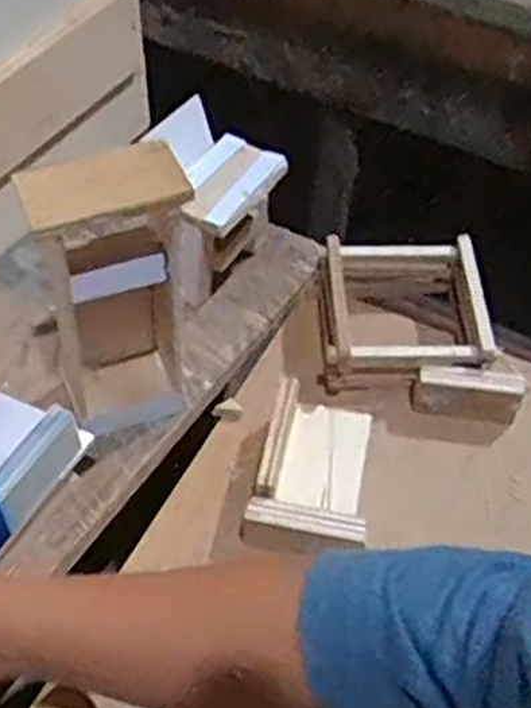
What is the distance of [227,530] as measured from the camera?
0.575 metres

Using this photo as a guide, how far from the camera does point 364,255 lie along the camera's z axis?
0.686 m

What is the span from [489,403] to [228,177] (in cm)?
25.5

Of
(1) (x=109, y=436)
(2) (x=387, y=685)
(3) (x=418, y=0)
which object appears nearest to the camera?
(2) (x=387, y=685)

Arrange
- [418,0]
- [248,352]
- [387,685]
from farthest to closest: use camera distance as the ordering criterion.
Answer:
1. [418,0]
2. [248,352]
3. [387,685]

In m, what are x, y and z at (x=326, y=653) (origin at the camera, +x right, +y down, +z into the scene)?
(0.025, 0.125, 0.370)

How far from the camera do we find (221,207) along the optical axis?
2.145 feet

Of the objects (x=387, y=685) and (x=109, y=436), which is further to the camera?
(x=109, y=436)

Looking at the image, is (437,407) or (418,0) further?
(418,0)

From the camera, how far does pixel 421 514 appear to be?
24.00 inches

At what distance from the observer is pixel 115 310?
613mm

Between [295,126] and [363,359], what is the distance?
0.934 m

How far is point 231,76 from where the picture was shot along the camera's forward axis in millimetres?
1488

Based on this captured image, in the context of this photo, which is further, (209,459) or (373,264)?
(373,264)

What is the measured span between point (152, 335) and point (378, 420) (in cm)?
17.1

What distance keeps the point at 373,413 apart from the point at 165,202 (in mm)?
248

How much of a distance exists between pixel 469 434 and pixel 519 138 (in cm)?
82.1

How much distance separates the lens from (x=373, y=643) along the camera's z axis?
36.0 centimetres

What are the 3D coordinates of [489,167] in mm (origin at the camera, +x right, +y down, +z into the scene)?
(351, -291, 1432)

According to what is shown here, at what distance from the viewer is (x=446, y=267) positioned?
704mm

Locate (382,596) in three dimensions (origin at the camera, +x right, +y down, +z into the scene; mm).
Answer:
(48, 100, 366)

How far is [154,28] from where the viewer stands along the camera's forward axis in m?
1.489

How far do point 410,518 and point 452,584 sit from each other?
0.251 m
